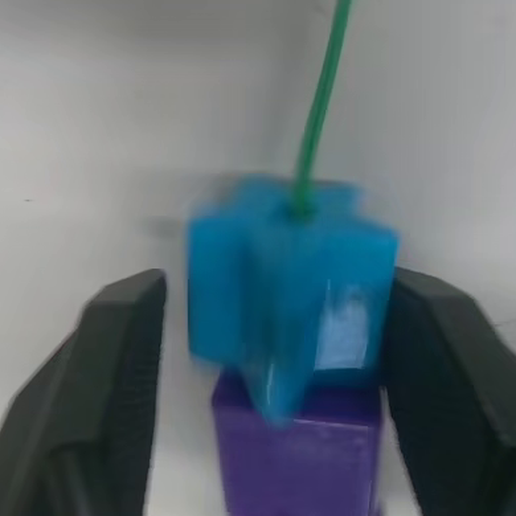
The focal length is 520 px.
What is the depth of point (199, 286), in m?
0.085
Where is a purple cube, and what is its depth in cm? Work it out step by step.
Location: (299, 455)
Opposite edges: (219, 446), (378, 465)
Size in the image = √((378 - 219)² + (465 - 446)²) = 160 px
True size ≈ 2.7 cm
Depth = focal length · true size / size in the image = 520 · 2.7 / 160 = 8.8 cm
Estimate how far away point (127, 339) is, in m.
0.071
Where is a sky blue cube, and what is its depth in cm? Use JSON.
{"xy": [287, 282], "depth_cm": 7.5}
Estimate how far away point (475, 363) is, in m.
0.065
